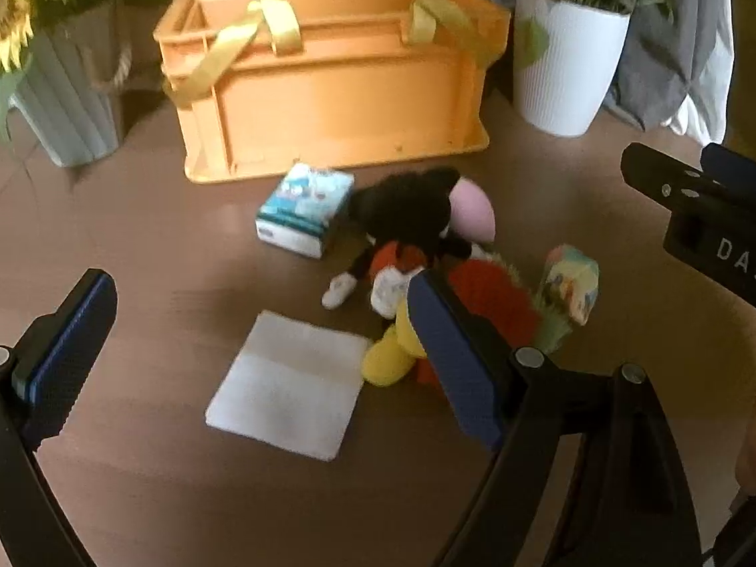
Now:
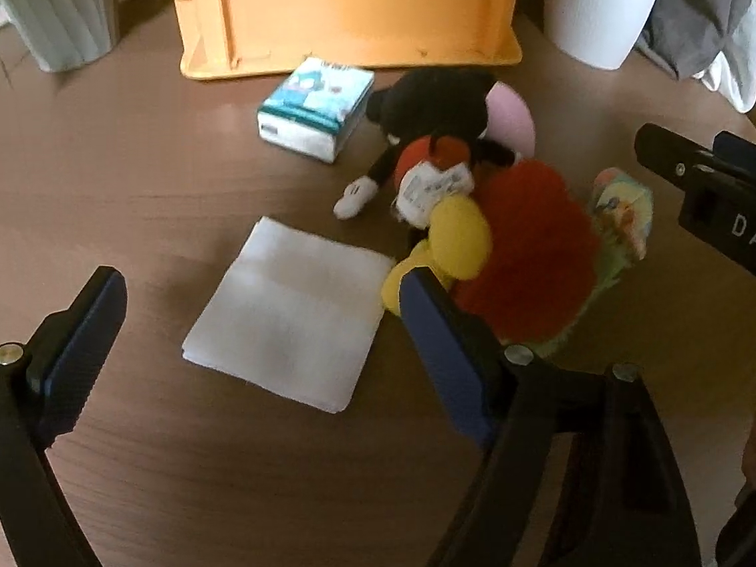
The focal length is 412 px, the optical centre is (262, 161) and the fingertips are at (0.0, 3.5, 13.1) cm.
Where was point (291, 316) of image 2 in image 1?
[290, 388]
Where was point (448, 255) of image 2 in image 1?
[411, 339]
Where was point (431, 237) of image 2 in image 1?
[397, 325]
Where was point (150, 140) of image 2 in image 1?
[162, 239]
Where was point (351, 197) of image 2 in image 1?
[335, 291]
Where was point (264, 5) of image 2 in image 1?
[257, 117]
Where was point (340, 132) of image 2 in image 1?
[325, 233]
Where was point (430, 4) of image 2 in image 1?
[403, 106]
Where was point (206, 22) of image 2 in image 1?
[206, 132]
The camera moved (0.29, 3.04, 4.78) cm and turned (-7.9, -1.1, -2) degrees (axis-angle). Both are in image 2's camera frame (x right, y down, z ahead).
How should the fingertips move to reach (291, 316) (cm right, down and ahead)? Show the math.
In image 1: (290, 388)
Lens distortion: too large to triangulate
Estimated depth ~ 17.6 cm
Right of the camera ~ 1.3 cm
Down from the camera ~ 7.0 cm
Offset = (right, down, depth) - fingertips = (1.3, 7.0, 17.6) - (0.0, 3.5, 13.1) = (1.3, 3.5, 4.5) cm
Would the fingertips close on that exact spot? no
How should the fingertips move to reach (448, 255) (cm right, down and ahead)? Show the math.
In image 1: (411, 339)
Lens distortion: too large to triangulate
Estimated depth ~ 14.8 cm
Right of the camera ~ 7.4 cm
Down from the camera ~ 3.7 cm
Offset = (right, down, depth) - fingertips = (7.4, 3.7, 14.8) - (0.0, 3.5, 13.1) = (7.4, 0.2, 1.7) cm
Would the fingertips close on that exact spot? no
